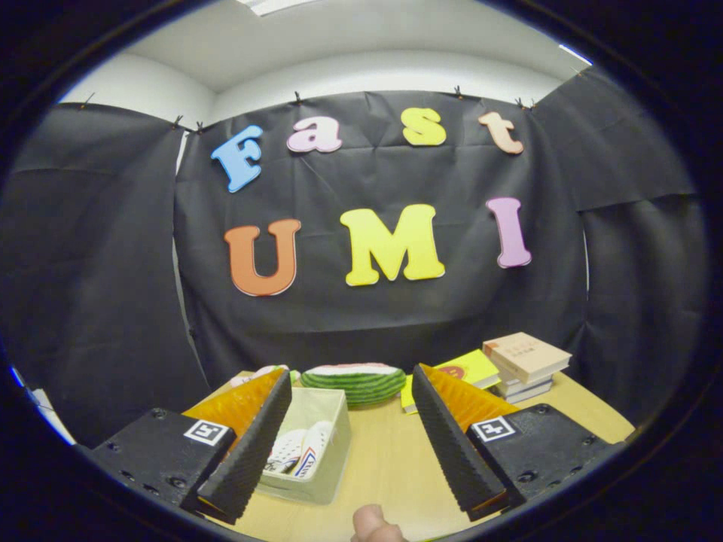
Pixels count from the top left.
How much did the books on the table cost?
I can't tell from the photo how much the books cost.
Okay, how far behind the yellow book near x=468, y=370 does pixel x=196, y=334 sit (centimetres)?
by 31.0 cm
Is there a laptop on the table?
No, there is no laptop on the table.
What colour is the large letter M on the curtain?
Yellow
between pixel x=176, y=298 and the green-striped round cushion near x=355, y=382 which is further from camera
Pixel x=176, y=298, by depth.
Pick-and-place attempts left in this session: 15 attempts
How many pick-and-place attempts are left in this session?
There are 15 attempts left in this session.
